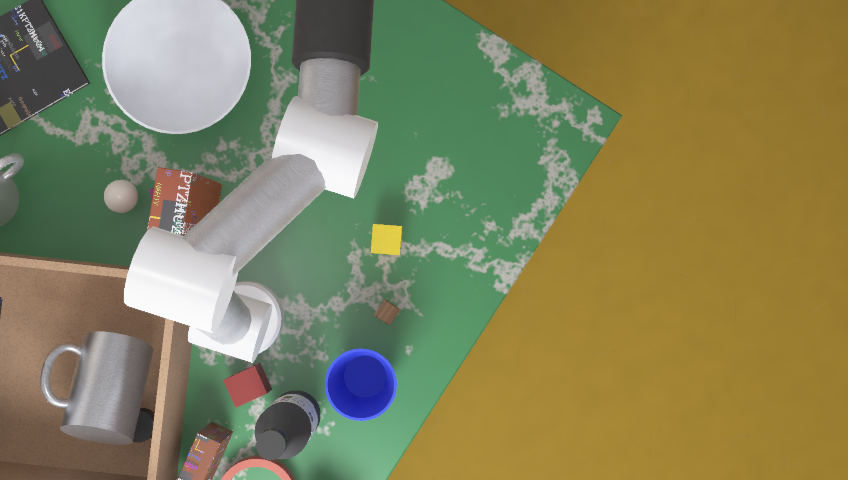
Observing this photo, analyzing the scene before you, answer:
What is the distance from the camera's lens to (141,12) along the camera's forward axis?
1.372 metres

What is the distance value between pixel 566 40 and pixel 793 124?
42.7 centimetres

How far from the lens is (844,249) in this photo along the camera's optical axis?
2.021 metres

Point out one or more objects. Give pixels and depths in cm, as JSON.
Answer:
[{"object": "ball", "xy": [120, 196], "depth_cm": 135.7}]

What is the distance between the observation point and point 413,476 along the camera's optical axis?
2012 mm

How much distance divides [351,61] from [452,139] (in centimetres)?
44.3

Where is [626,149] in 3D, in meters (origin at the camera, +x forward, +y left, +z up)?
(2.024, -0.357, 0.160)

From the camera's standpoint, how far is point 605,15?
2.029m

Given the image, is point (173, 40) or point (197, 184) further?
point (173, 40)

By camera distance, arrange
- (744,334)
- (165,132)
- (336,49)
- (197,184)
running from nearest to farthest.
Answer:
(336,49), (197,184), (165,132), (744,334)

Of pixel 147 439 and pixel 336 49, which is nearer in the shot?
pixel 336 49

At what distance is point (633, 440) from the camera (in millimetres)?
2014

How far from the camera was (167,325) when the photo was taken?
1.274m

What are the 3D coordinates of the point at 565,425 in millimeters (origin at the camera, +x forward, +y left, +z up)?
(2014, -248, -326)

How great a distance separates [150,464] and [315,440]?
0.209m

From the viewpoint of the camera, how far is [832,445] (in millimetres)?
2014

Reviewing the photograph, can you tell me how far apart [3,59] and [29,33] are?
44 mm

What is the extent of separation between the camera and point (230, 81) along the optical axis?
54.53 inches
